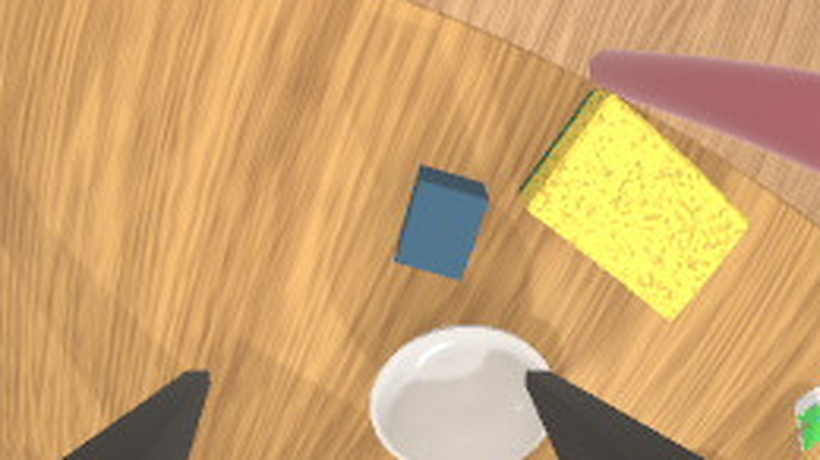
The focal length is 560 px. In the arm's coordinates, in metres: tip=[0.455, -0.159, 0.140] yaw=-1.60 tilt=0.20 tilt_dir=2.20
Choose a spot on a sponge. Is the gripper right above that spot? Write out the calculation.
Sponge: pixel (632, 203)
Where the gripper would land: (397, 232)
Gap right in the image ≈ 0.101 m
Gap up in the image ≈ 0.031 m
Image right, in the arm's axes = (cos(yaw), sin(yaw)) = (cos(-1.60), sin(-1.60)) = (-0.029, -1.000)
Image up, in the arm's axes = (-sin(yaw), cos(yaw)) = (1.000, -0.029)
Move = gap right * image right + gap up * image up = 0.101 * (-0.029, -1.000) + 0.031 * (1.000, -0.029) = (0.028, -0.102) m
Goal = tip + move = (0.455, -0.159) + (0.028, -0.102) = (0.483, -0.261) m
Distance to move = sqrt(0.028^2 + (-0.102)^2) = 0.106 m
Lined up (within 0.02 m)? 0.106 >= 0.02, so no
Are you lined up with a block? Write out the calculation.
Block: pixel (439, 222)
Where the gripper would land: (397, 232)
Gap right in the image ≈ 0.019 m
Gap up in the image ≈ 0.017 m
Image right, in the arm's axes = (cos(yaw), sin(yaw)) = (cos(-1.60), sin(-1.60)) = (-0.029, -1.000)
Image up, in the arm's axes = (-sin(yaw), cos(yaw)) = (1.000, -0.029)
Move = gap right * image right + gap up * image up = 0.019 * (-0.029, -1.000) + 0.017 * (1.000, -0.029) = (0.016, -0.019) m
Goal = tip + move = (0.455, -0.159) + (0.016, -0.019) = (0.471, -0.178) m
Distance to move = sqrt(0.016^2 + (-0.019)^2) = 0.025 m
Lined up (within 0.02 m)? 0.025 >= 0.02, so no
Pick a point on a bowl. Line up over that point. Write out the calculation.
Bowl: pixel (458, 401)
Where the gripper would land: (397, 232)
Gap right in the image ≈ 0.040 m
Gap up in the image ≈ -0.092 m
Image right, in the arm's axes = (cos(yaw), sin(yaw)) = (cos(-1.60), sin(-1.60)) = (-0.029, -1.000)
Image up, in the arm's axes = (-sin(yaw), cos(yaw)) = (1.000, -0.029)
Move = gap right * image right + gap up * image up = 0.040 * (-0.029, -1.000) + (-0.092) * (1.000, -0.029) = (-0.093, -0.037) m
Goal = tip + move = (0.455, -0.159) + (-0.093, -0.037) = (0.362, -0.196) m
Distance to move = sqrt((-0.093)^2 + (-0.037)^2) = 0.100 m
Lined up already (within 0.02 m)? 0.100 >= 0.02, so no
